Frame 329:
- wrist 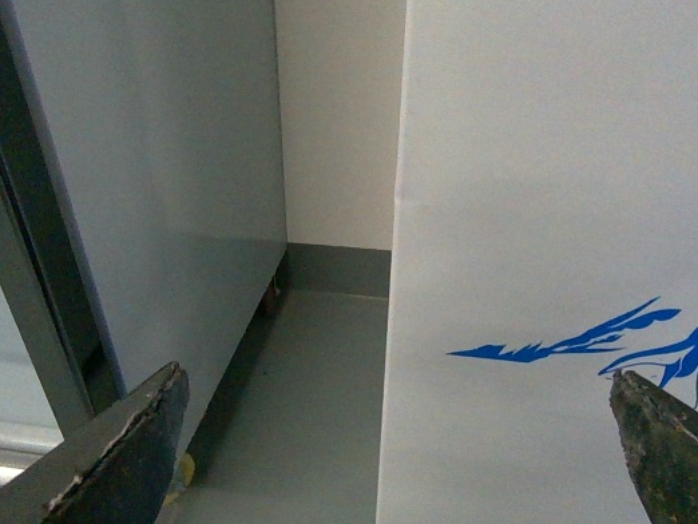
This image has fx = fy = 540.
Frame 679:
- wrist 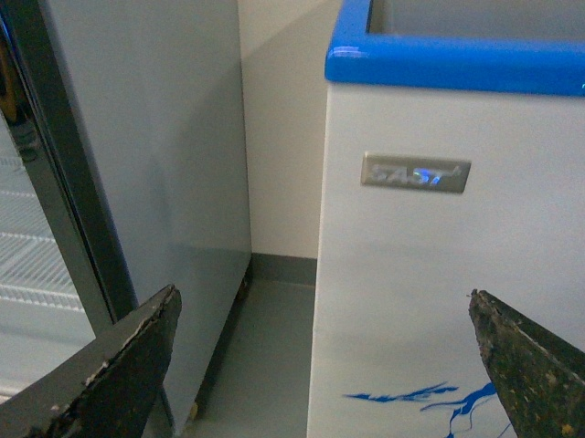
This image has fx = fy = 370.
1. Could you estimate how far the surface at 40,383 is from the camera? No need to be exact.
64 mm
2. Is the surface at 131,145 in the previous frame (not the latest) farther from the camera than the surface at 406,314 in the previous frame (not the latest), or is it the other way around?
the surface at 131,145 in the previous frame (not the latest)
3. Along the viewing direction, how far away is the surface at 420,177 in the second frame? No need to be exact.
241 mm
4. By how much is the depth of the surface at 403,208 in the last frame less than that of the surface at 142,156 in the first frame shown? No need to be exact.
200 mm
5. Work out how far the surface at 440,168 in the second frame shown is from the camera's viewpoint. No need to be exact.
235 mm
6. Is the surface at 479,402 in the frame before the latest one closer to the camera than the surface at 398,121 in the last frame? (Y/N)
N
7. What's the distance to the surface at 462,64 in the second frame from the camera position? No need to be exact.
205 mm
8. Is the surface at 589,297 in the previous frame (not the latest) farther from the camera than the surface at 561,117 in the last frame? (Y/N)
Y
